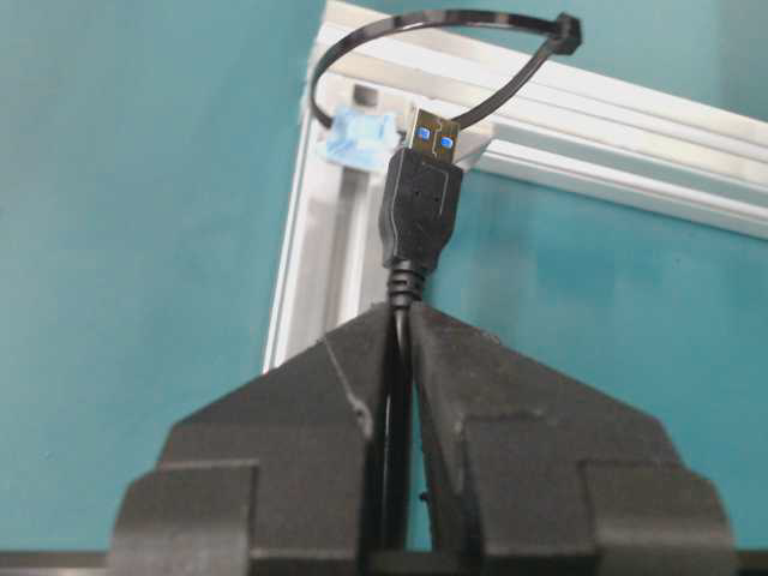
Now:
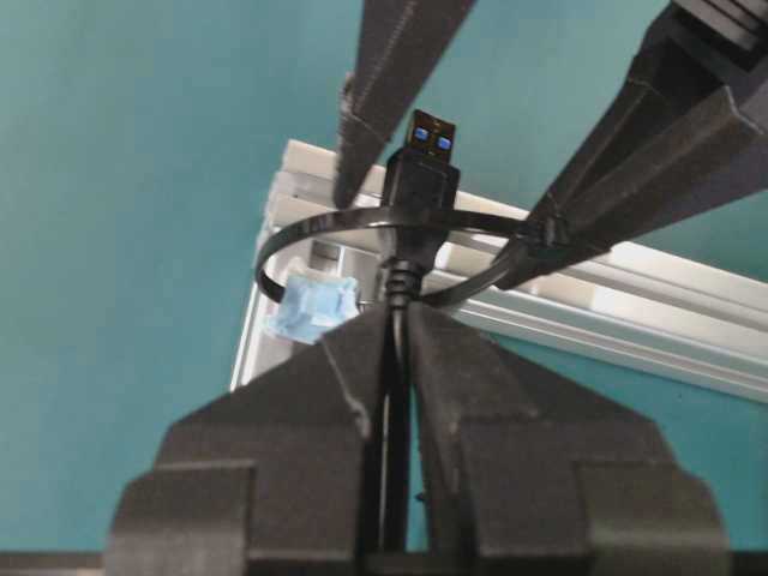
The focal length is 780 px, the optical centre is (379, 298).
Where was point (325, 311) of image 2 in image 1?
[370, 136]
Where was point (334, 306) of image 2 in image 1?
[377, 133]
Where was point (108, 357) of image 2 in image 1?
[178, 198]
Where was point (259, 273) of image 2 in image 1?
[311, 101]
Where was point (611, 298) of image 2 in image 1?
[625, 134]
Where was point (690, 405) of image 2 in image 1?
[704, 244]
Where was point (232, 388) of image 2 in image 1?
[289, 219]
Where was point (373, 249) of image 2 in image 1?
[405, 89]
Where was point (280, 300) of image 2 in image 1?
[329, 127]
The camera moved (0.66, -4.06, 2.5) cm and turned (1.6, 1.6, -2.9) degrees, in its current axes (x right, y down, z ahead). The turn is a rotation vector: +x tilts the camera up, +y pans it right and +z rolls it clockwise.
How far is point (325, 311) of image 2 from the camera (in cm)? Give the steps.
Same point in image 1: (370, 136)
Lens distortion: small
Without the rotation = (370, 136) rotated by (-1.6, -1.6, 2.9) degrees = (356, 158)
Disparity in y = 158 - 311 = -153 px
Pixels from centre = 158 - 298 = -140 px
Depth = (focal length × move down - pixels from centre × move ahead) / disparity = (780 × (-4.06) - (-140) × 2.5) / (-153) = (-3166.8 - (-350)) / (-153) = -2816.8 / (-153) = 18.4 cm
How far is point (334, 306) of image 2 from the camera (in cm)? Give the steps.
Same point in image 1: (377, 133)
Lens distortion: small
Without the rotation = (377, 133) rotated by (-1.6, -1.6, 2.9) degrees = (363, 155)
Disparity in y = 155 - 306 = -151 px
Pixels from centre = 155 - 298 = -143 px
Depth = (focal length × move down - pixels from centre × move ahead) / disparity = (780 × (-4.06) - (-143) × 2.5) / (-151) = (-3166.8 - (-357.5)) / (-151) = -2809.3 / (-151) = 18.6 cm
